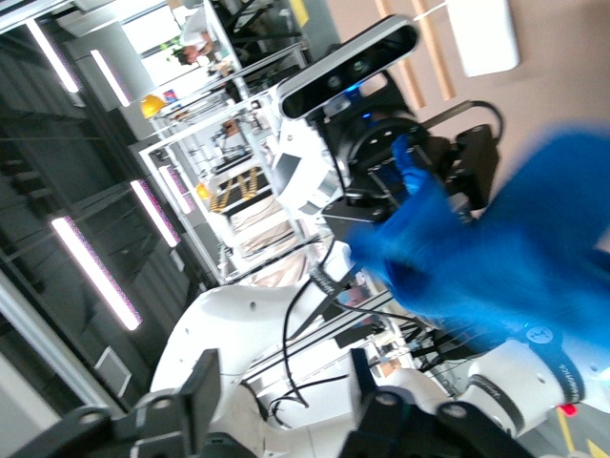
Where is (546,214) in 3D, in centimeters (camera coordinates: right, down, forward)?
(11.1, -0.8, 17.0)

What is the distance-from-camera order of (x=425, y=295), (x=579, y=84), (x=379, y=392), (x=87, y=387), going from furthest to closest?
(x=87, y=387)
(x=579, y=84)
(x=425, y=295)
(x=379, y=392)

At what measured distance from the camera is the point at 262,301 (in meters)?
0.511

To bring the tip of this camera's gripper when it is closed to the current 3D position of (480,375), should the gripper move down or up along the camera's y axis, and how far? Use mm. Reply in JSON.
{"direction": "down", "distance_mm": 167}

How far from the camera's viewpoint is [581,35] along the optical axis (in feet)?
1.399

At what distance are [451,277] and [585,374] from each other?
50.0 cm

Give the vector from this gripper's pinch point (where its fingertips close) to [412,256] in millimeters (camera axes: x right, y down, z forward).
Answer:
(68, -46, 39)

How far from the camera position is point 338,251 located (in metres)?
0.426

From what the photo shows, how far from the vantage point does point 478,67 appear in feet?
1.903

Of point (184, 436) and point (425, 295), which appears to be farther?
point (425, 295)

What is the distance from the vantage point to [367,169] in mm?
260

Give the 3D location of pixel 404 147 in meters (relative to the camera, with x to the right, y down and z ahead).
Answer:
(0.064, -0.054, 0.242)

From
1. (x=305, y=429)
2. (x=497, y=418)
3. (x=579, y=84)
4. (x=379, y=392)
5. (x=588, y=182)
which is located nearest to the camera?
(x=379, y=392)

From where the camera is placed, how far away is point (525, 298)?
16.9cm

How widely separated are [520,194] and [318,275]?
31.0cm

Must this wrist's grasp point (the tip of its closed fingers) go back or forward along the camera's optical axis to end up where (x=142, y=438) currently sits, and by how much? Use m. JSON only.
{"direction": "back", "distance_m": 0.067}

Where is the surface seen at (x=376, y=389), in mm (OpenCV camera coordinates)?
(22, 52, 121)

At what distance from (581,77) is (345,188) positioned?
38.8cm

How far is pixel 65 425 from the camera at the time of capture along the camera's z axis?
0.102m

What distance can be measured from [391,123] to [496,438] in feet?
0.649

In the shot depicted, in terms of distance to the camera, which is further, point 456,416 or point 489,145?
point 489,145

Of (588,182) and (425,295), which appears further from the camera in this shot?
(425,295)

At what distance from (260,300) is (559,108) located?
485 mm

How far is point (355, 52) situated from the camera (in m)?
0.234

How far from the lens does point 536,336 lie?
57.0cm

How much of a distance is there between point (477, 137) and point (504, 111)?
15.95 inches

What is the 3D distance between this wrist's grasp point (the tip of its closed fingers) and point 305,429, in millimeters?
495
